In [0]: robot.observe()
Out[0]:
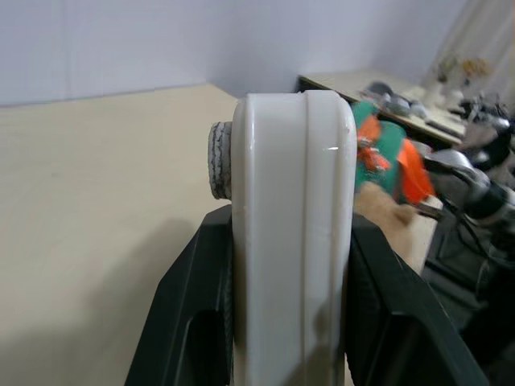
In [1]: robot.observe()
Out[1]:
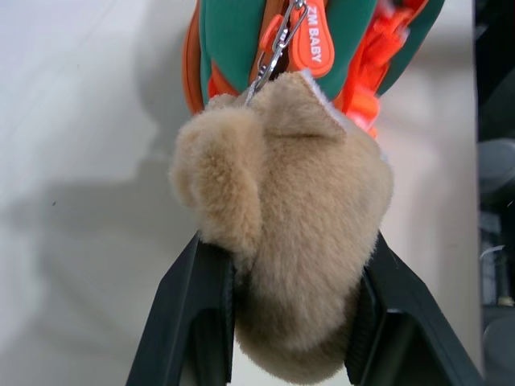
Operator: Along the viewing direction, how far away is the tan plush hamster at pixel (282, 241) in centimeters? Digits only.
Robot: 6.3
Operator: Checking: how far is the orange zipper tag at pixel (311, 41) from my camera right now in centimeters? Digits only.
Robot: 10.2
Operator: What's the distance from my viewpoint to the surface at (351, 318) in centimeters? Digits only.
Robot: 6.6
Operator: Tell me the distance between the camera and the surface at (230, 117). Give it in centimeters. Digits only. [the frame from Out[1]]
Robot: 6.5
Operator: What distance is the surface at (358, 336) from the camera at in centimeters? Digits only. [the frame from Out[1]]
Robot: 6.5
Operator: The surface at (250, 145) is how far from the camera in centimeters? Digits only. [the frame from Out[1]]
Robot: 6.5
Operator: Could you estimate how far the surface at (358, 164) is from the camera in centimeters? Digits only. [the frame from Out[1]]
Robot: 6.8
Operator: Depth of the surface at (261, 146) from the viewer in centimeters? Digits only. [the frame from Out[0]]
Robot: 7.0
